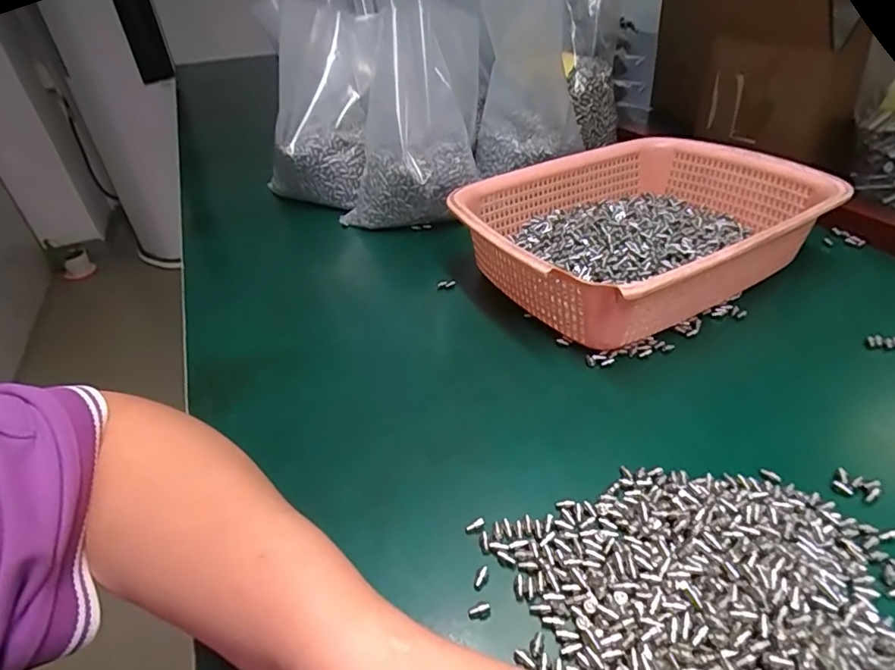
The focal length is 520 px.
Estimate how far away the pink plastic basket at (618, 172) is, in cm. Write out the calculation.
Opposite edges: (493, 283), (847, 181)
True size ≈ 32.0 cm
Size in the image = √((847 − 493)² + (283 − 181)²) = 368 px
Distance from the camera = focal length × true size / size in the image = 520 × 32.0 / 368 = 45.2 cm
